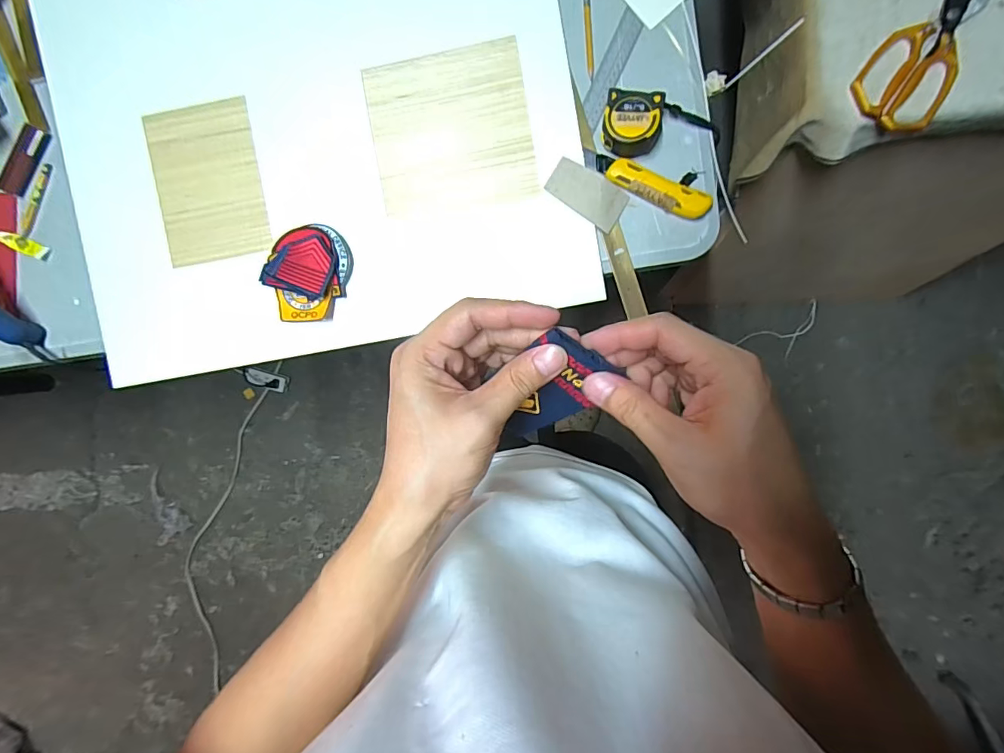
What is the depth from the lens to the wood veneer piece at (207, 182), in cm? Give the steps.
Edges: (191, 106), (223, 260)
True size across the view ≈ 20.4 cm
Size in pixels = √((223 − 191)² + (260 − 106)²) = 157 px
Focal length ≈ 480 px
Depth = focal length × true size / size in pixels = 480 × 20.4 / 157 = 62.4 cm
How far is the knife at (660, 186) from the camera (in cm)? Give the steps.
Edges: (597, 166), (710, 210)
True size across the view ≈ 14.7 cm
Size in pixels = √((710 − 597)² + (210 − 166)²) = 121 px
Depth = focal length × true size / size in pixels = 480 × 14.7 / 121 = 58.3 cm
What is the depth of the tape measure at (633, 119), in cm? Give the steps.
Edges: (633, 90), (633, 158)
True size across the view ≈ 8.0 cm
Size in pixels = 158 − 90 = 68 px
Depth = focal length × true size / size in pixels = 480 × 8.0 / 68 = 56.5 cm
